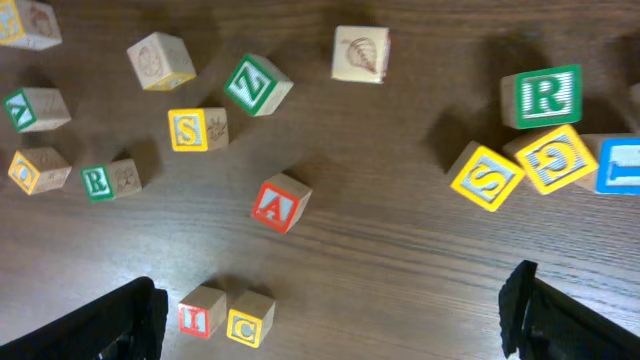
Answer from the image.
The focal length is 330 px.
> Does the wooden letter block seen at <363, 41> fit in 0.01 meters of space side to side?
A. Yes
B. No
B
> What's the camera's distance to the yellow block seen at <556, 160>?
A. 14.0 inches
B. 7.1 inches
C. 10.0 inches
B
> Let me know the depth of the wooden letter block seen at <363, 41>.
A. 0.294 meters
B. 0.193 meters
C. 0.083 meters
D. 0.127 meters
B
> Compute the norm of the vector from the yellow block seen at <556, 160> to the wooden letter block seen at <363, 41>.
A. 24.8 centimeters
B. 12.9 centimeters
B
